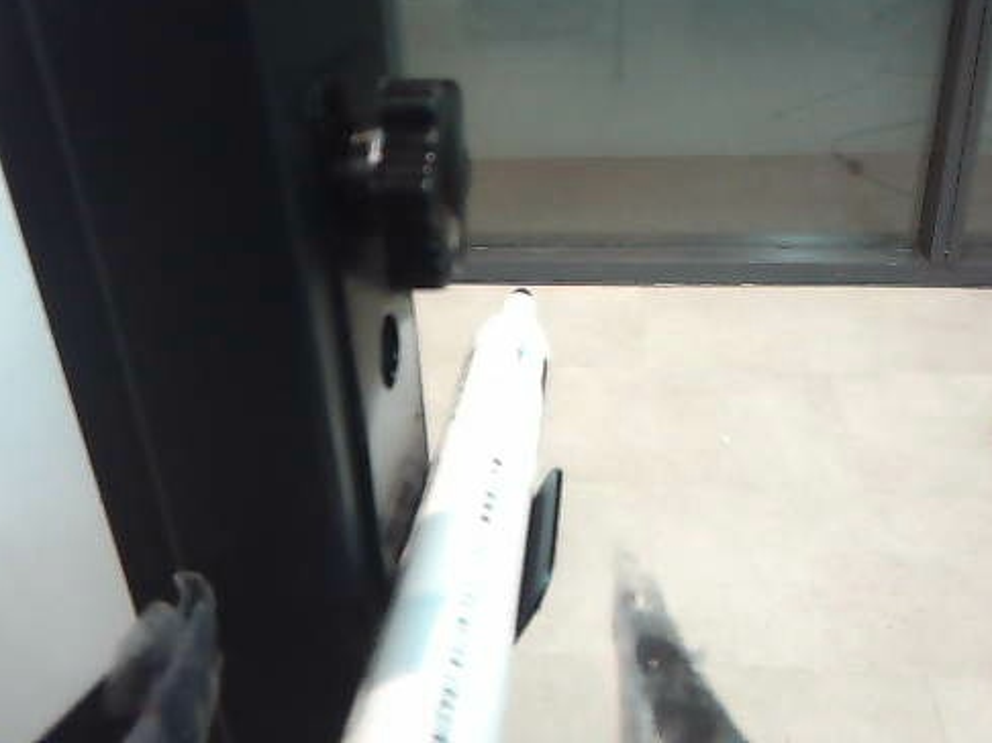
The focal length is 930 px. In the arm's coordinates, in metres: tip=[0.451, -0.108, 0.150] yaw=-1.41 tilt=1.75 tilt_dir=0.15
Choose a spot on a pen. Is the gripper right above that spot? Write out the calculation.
Pen: pixel (472, 517)
Where the gripper would land: (414, 633)
Error right in the picture ≈ 0.005 m
Error up in the picture ≈ 0.018 m
Picture right, in the arm's axes = (cos(yaw), sin(yaw)) = (cos(-1.41), sin(-1.41)) = (0.160, -0.987)
Picture up, in the arm's axes = (-sin(yaw), cos(yaw)) = (0.987, 0.160)
Move = error right × picture right + error up × picture up = 0.005 × (0.160, -0.987) + 0.018 × (0.987, 0.160) = (0.019, -0.002) m
New position = tip + move = (0.451, -0.108) + (0.019, -0.002) = (0.470, -0.110) m
Length of the move = √(0.019² + (-0.002)²) = 0.019 m
Lined up (within 0.02 m)? 0.019 < 0.02, so yes
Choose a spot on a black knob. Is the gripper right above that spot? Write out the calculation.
Black knob: pixel (394, 160)
Where the gripper would land: (414, 633)
Error right in the picture ≈ 0.001 m
Error up in the picture ≈ 0.010 m
Picture right, in the arm's axes = (cos(yaw), sin(yaw)) = (cos(-1.41), sin(-1.41)) = (0.160, -0.987)
Picture up, in the arm's axes = (-sin(yaw), cos(yaw)) = (0.987, 0.160)
Move = error right × picture right + error up × picture up = 0.001 × (0.160, -0.987) + 0.010 × (0.987, 0.160) = (0.010, 0.001) m
New position = tip + move = (0.451, -0.108) + (0.010, 0.001) = (0.461, -0.107) m
Length of the move = √(0.010² + 0.001²) = 0.010 m
Lined up (within 0.02 m)? 0.010 < 0.02, so yes
